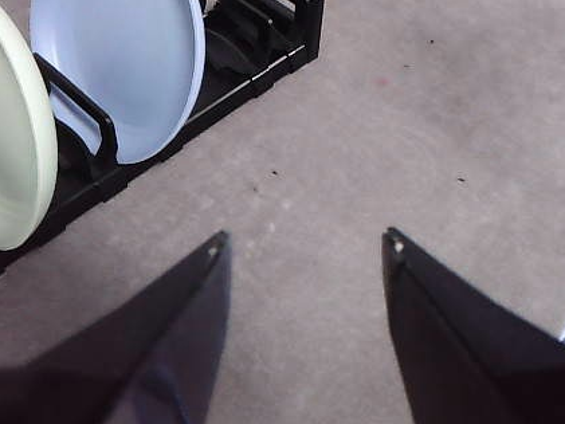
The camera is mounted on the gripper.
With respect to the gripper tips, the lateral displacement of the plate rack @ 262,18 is 4.1 centimetres left.
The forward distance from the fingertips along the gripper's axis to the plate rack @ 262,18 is 43.5 centimetres.
